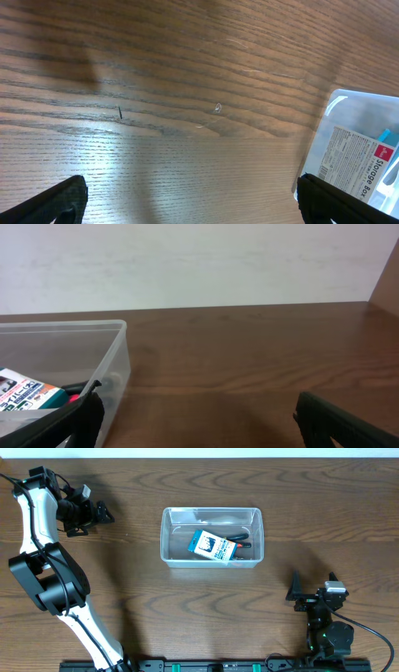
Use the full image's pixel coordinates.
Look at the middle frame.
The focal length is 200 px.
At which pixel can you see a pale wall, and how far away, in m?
[200, 261], 0.548 m

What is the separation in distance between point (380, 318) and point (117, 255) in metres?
0.71

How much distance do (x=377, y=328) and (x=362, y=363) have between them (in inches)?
7.19

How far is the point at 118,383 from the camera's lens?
0.30 metres

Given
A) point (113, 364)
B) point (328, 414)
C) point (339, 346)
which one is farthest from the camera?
point (339, 346)

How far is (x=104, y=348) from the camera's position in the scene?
0.35m

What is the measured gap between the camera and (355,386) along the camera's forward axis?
1.067 ft

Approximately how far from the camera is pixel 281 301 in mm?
619

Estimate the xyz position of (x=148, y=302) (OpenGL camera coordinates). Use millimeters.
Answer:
(-148, 98, -604)

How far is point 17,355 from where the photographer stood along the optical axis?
1.167 feet

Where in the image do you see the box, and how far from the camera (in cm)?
[25,395], 26.3 cm

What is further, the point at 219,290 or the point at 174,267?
the point at 219,290

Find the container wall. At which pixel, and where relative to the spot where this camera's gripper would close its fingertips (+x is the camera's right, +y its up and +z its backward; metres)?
[115,358], offset (-0.110, 0.003, -0.176)

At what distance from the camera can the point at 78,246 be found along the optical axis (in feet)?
1.69

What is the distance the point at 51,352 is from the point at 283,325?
1.647 ft

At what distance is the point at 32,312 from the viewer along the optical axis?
1.984 feet

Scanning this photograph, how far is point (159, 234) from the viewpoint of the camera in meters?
0.51

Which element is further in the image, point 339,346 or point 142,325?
point 142,325

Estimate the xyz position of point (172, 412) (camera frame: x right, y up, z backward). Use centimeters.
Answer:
(-3.7, -11.3, -29.4)

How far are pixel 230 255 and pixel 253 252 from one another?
61 millimetres
